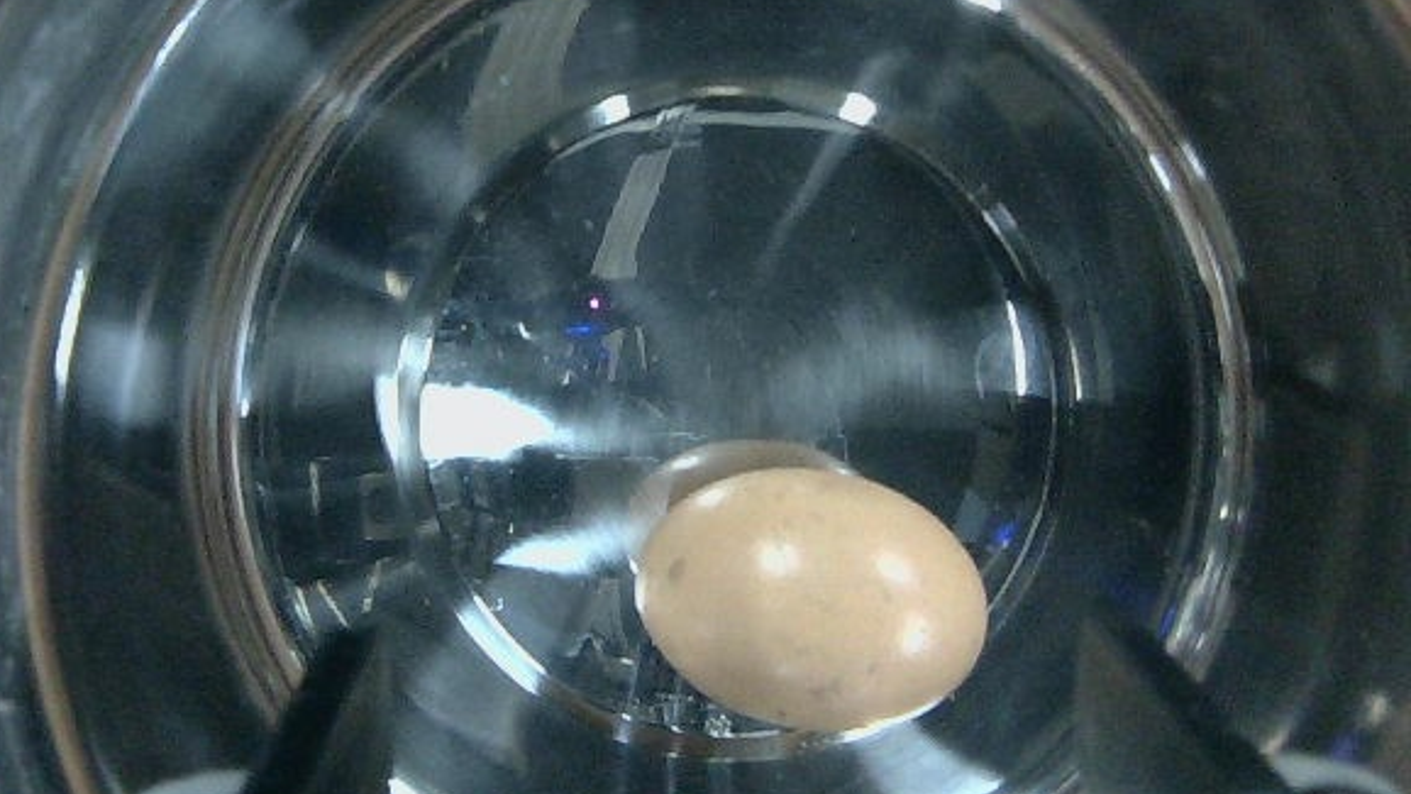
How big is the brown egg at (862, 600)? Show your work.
Actual size ≈ 6.0 cm
Endpoints: (638, 600), (985, 600)
Apparent size = 985 − 638 = 347 px
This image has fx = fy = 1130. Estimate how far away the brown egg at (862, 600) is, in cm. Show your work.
Distance = focal length × actual size / apparent size = 1130 × 6.0 / 347 = 19.5 cm
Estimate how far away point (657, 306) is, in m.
0.23
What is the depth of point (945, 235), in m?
0.24
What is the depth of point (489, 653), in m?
0.22
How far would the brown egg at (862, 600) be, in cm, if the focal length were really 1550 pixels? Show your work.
Distance = focal length × actual size / apparent size = 1550 × 6.0 / 347 = 26.8 cm
